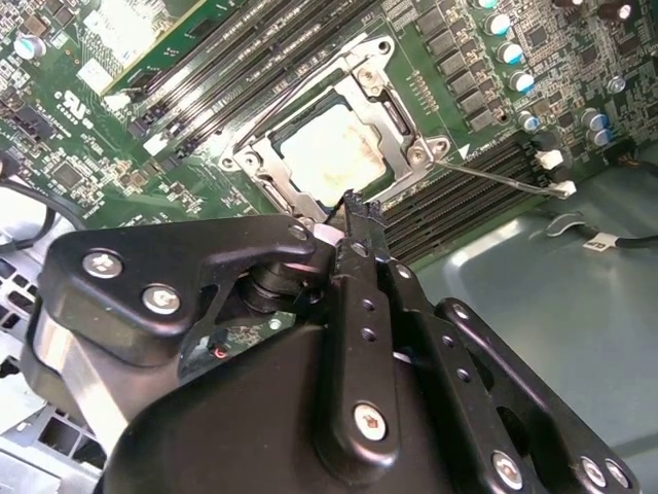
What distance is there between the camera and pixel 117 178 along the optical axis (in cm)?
21.5

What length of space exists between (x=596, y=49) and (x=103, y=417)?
0.228 meters

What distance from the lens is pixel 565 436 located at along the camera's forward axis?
0.083 metres

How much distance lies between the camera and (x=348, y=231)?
138 mm

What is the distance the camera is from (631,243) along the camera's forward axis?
17.8 centimetres

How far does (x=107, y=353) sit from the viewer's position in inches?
2.65

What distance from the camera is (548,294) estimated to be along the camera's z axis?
0.190 m

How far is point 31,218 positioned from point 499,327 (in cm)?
26.8

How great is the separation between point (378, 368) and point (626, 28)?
7.84 inches

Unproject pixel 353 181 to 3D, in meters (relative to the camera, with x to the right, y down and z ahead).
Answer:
(0.013, -0.032, 0.209)

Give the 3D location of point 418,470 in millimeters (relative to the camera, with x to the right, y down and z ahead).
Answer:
(15, 36, 65)

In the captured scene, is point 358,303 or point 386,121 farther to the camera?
point 386,121

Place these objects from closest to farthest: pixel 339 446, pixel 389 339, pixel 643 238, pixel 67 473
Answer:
pixel 339 446 < pixel 389 339 < pixel 643 238 < pixel 67 473

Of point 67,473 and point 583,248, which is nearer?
point 583,248

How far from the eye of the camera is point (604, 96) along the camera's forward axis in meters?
0.193

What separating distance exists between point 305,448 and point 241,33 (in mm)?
170

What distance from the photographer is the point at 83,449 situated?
23.3 cm

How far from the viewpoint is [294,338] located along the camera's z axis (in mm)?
81

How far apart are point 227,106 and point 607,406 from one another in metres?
0.197

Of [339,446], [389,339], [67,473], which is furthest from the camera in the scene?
[67,473]

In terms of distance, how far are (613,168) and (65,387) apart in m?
0.251

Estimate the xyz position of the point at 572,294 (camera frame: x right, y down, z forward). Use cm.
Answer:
(11.1, 2.2, 18.3)

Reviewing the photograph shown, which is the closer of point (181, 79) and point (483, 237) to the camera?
point (181, 79)
